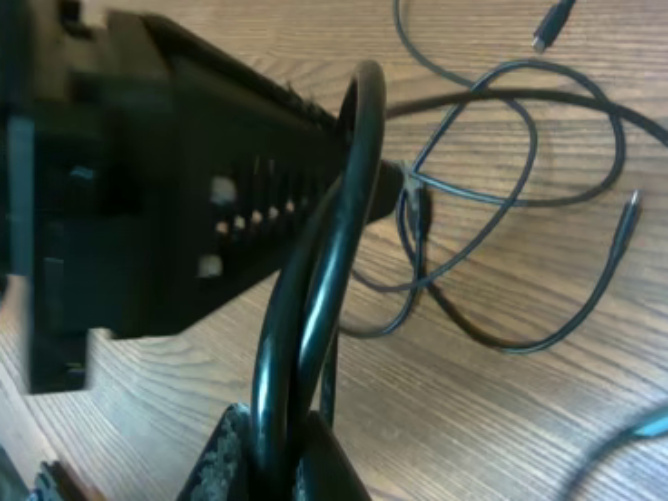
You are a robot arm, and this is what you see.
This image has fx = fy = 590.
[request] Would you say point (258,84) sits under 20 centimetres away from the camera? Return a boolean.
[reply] True
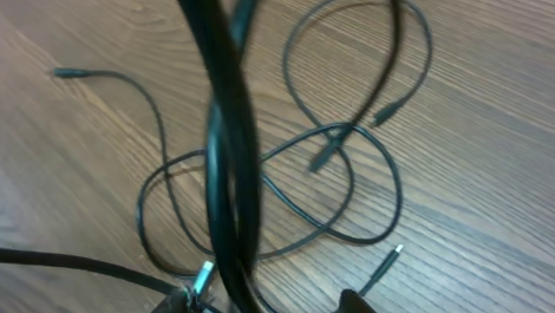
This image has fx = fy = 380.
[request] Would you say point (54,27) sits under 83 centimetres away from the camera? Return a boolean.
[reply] True
